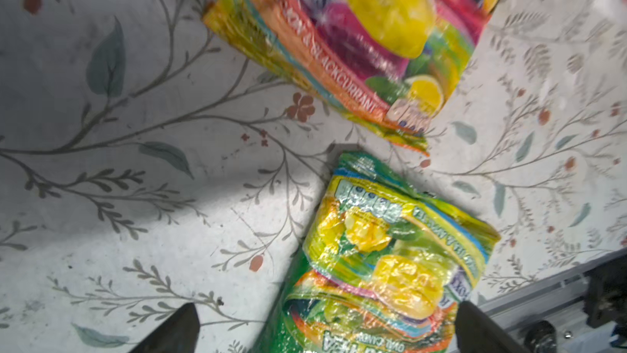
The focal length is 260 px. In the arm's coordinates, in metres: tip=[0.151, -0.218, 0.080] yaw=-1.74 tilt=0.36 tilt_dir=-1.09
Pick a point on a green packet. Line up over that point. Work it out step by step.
Green packet: pixel (391, 259)
Where the gripper would land: (290, 227)
Gap right in the image ≈ 0.058 m
Gap up in the image ≈ -0.017 m
Image right, in the arm's axes = (cos(yaw), sin(yaw)) = (cos(-1.74), sin(-1.74)) = (-0.168, -0.986)
Image up, in the arm's axes = (-sin(yaw), cos(yaw)) = (0.986, -0.168)
Move = gap right × image right + gap up × image up = 0.058 × (-0.168, -0.986) + (-0.017) × (0.986, -0.168) = (-0.027, -0.054) m
Goal = tip + move = (0.151, -0.218) + (-0.027, -0.054) = (0.124, -0.272) m
Length of the move = √((-0.027)² + (-0.054)²) = 0.060 m
Lined up already (within 0.02 m)? 0.060 ≥ 0.02, so no
